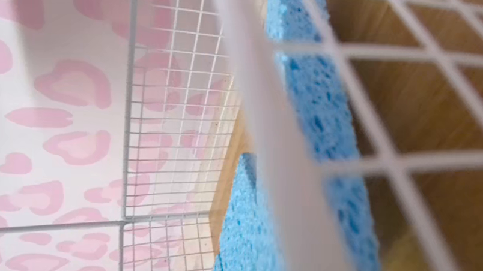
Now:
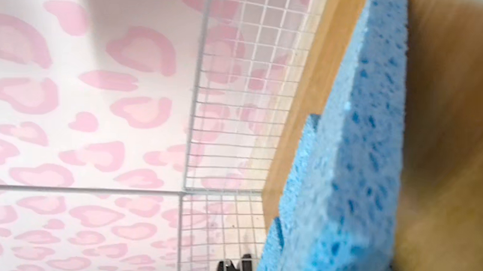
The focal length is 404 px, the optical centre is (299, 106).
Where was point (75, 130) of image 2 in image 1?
[6, 173]
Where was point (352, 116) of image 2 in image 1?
moved
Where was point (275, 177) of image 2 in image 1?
[216, 198]
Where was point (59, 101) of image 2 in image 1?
out of view
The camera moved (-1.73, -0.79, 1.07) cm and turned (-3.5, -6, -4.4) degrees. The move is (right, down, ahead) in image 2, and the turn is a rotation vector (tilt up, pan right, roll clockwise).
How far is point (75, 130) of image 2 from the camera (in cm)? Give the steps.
Same point in image 1: (6, 173)
Lens distortion: small
Without the rotation = (6, 173) rotated by (3.5, 6, 4.4) degrees = (65, 125)
Disparity in x = 65 - 75 = -10 px
Pixels from centre = 65 - 299 = -234 px
Depth = (focal length * move right - pixels from centre * move ahead) / disparity = (404 * (-1.73) - (-234) * 1.07) / (-10) = (-698.92 - (-250.38)) / (-10) = -448.54 / (-10) = 44.9 cm
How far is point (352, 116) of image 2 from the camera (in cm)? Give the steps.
Same point in image 1: it moved, so can't triangulate
Estimated depth: about 10.4 cm
